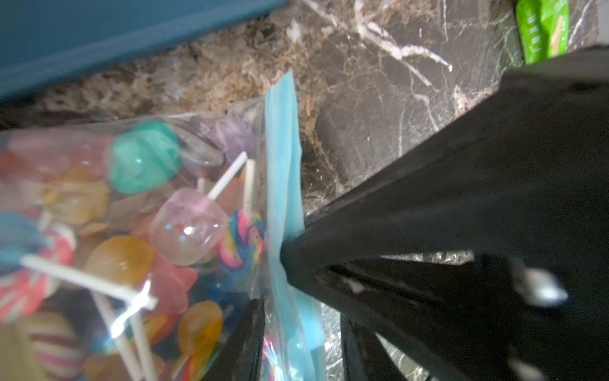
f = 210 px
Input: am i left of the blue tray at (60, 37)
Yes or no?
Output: no
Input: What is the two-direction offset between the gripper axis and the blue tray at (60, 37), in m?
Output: 0.074 metres left, 0.098 metres up
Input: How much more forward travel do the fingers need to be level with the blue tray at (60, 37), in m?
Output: 0.015 metres
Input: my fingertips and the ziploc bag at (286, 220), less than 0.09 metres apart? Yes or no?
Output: yes
